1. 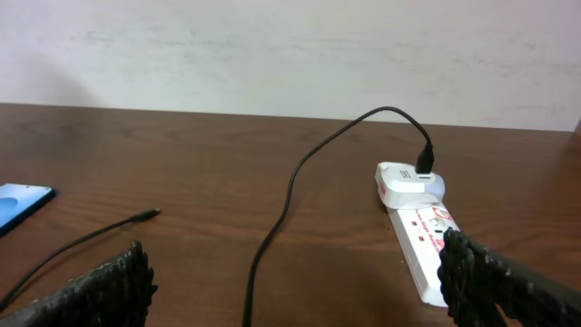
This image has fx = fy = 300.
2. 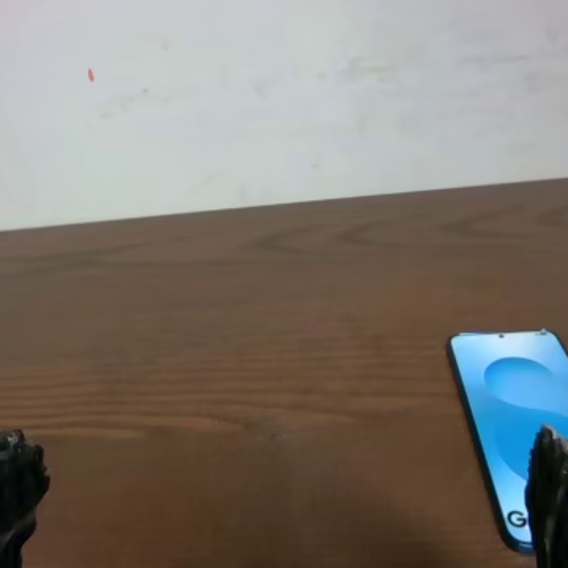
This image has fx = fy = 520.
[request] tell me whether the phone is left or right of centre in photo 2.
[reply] Right
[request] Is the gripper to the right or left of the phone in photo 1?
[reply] Right
